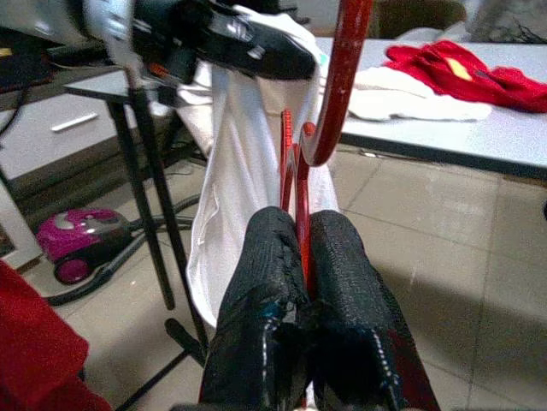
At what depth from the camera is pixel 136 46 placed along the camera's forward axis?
21.9cm

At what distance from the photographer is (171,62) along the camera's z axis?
224mm

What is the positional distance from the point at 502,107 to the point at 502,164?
18.3cm

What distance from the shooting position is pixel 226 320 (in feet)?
0.204

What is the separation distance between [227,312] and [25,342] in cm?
46.6

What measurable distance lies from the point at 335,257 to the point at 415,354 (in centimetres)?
2.2

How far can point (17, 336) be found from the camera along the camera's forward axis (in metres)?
0.397

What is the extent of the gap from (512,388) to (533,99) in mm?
749

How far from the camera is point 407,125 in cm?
43.7

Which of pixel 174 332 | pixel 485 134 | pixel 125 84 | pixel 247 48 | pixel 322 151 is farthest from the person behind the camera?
pixel 174 332

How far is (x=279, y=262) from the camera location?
0.065m

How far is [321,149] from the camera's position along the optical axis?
0.202 feet

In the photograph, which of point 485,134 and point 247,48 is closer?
point 247,48

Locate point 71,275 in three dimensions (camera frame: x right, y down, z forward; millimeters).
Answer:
(-681, 259, 1173)

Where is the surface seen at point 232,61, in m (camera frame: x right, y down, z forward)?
(-0.025, -0.086, 0.216)

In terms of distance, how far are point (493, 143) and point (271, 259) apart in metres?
0.409

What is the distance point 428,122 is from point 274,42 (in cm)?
31.0

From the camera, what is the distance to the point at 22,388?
394mm

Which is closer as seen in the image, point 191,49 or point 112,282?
point 191,49

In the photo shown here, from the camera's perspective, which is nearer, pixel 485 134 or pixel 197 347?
pixel 485 134

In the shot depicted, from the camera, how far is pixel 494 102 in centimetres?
48.5

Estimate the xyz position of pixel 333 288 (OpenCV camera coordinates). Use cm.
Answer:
(1.1, 1.6, 6.3)

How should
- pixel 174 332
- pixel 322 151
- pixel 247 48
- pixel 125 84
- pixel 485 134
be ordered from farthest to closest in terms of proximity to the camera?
pixel 174 332, pixel 125 84, pixel 485 134, pixel 247 48, pixel 322 151
